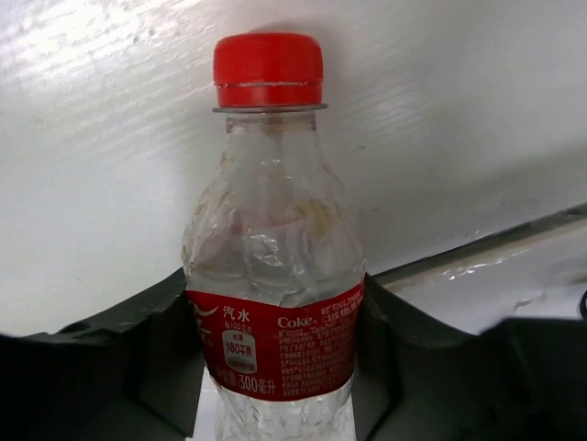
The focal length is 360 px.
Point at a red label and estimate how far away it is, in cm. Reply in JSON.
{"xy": [270, 353], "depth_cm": 9.7}
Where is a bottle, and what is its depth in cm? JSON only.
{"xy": [271, 253], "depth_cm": 9.0}
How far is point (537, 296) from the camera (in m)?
0.17
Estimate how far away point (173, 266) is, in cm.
15.0
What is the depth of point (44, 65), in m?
0.11
